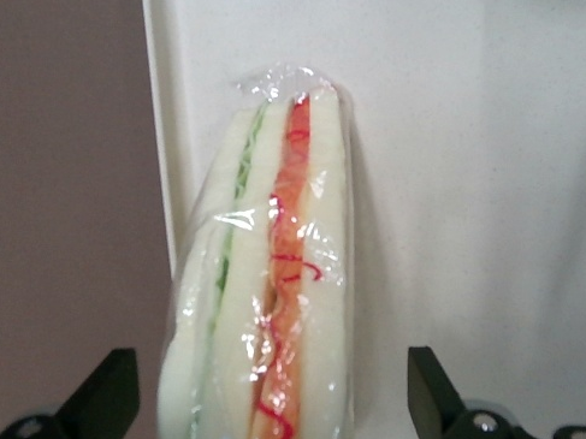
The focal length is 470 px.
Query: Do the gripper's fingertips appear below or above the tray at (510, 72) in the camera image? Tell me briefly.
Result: The gripper's fingertips appear below the tray at (510, 72) in the camera image.
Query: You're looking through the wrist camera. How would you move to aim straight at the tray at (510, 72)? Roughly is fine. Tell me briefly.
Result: Move 9 centimetres right and 10 centimetres up.
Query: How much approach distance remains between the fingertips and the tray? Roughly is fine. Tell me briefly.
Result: 4 centimetres.
